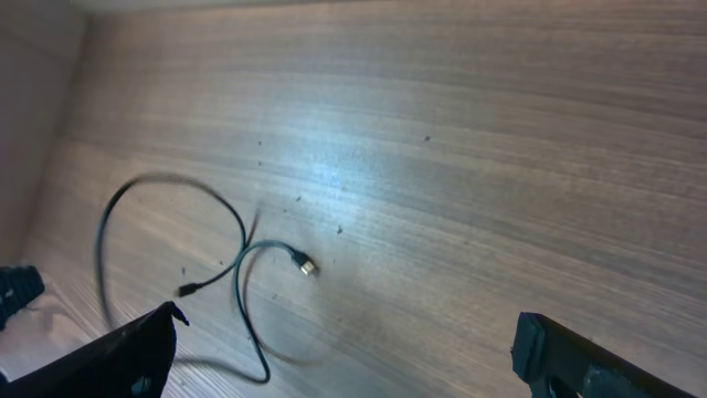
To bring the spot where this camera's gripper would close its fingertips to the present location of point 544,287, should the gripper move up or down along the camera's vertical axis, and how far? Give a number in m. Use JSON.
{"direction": "down", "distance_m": 0.042}

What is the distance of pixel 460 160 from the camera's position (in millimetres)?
354

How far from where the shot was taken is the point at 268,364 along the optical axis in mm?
429

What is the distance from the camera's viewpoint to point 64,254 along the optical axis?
69.4cm

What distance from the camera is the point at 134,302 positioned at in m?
0.569

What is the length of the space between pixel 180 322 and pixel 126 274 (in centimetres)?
15.8

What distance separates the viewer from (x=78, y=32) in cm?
77.6

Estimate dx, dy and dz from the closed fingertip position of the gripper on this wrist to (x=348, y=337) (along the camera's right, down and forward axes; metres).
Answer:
(-0.001, 0.115, 0.290)

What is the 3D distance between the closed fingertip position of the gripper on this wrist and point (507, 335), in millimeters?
272

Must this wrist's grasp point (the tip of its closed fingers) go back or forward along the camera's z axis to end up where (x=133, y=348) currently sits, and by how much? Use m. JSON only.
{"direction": "back", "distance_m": 0.018}

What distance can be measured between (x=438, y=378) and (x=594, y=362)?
0.303 m

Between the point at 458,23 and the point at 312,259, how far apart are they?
0.304m

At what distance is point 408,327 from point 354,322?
0.199 feet

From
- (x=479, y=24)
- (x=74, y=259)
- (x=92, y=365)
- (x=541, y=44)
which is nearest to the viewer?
(x=92, y=365)

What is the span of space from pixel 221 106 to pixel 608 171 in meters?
0.486

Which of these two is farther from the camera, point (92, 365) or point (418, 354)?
point (418, 354)

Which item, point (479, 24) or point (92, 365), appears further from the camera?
point (479, 24)

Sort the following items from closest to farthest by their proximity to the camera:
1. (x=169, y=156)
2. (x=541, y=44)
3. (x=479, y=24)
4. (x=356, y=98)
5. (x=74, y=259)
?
(x=541, y=44) → (x=479, y=24) → (x=356, y=98) → (x=169, y=156) → (x=74, y=259)

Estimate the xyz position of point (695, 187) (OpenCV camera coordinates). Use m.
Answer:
(0.260, -0.008, 0.267)

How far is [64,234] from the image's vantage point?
705 millimetres

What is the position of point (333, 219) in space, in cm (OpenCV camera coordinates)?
(-1.9, 2.5, 41.5)

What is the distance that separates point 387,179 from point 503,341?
18.9 cm

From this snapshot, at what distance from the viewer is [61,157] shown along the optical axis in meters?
0.759

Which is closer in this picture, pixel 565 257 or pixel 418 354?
pixel 565 257

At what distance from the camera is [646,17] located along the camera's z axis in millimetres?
296

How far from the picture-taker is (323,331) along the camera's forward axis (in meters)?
0.400

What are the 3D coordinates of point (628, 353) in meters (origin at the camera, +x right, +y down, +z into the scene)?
(0.213, 0.119, 0.272)
